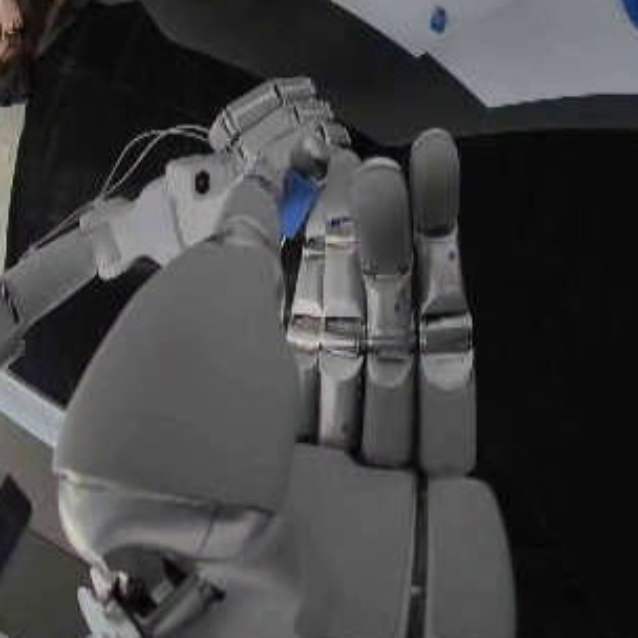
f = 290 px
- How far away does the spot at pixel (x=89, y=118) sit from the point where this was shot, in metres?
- 0.822 metres.
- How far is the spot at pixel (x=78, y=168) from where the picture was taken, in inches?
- 33.4 inches.
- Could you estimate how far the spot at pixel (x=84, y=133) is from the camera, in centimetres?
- 83.0 centimetres.
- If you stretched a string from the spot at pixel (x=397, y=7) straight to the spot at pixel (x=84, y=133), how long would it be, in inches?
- 51.7 inches.
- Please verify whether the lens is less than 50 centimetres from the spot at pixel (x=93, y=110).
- No.
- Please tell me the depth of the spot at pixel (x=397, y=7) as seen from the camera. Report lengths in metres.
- 0.183 metres.
